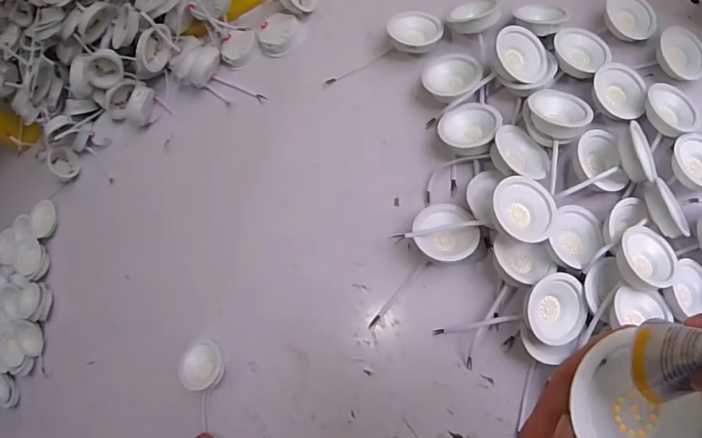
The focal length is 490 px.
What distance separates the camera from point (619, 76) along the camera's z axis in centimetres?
50.3

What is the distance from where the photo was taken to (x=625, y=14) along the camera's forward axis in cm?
50.3

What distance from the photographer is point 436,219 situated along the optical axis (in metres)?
0.52

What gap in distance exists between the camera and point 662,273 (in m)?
0.42

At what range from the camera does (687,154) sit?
450 millimetres

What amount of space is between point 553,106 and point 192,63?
505mm

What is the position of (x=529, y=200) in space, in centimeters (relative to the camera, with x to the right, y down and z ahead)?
(18.4, -2.0, 48.3)

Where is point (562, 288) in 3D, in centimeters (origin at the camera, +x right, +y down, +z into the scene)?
(20.7, 7.0, 44.9)

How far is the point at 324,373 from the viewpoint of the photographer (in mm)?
580

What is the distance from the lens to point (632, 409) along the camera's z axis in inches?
7.08

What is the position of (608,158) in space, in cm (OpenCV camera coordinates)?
(28.7, -7.1, 49.6)

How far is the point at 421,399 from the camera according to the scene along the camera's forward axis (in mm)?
530

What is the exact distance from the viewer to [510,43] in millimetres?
518
